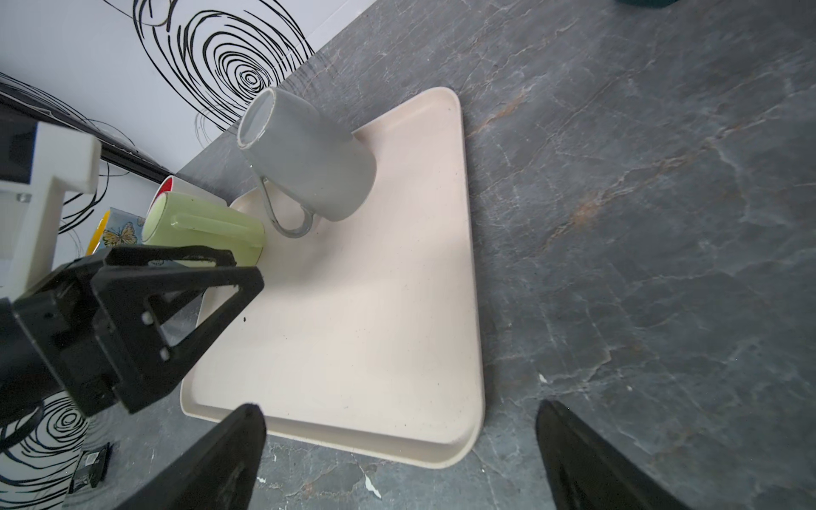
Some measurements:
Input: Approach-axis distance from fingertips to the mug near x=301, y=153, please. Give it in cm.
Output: ~17.4 centimeters
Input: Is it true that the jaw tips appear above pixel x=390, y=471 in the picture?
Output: yes
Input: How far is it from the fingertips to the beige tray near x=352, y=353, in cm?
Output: ~14.6 centimeters
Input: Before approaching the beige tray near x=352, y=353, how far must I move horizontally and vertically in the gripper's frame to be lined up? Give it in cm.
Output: 4.0 centimeters to the left, 8.4 centimeters down
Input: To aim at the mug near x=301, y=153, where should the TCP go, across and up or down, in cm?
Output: 8.0 centimeters to the left, 5.3 centimeters up
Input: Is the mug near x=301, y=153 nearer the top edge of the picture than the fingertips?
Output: yes
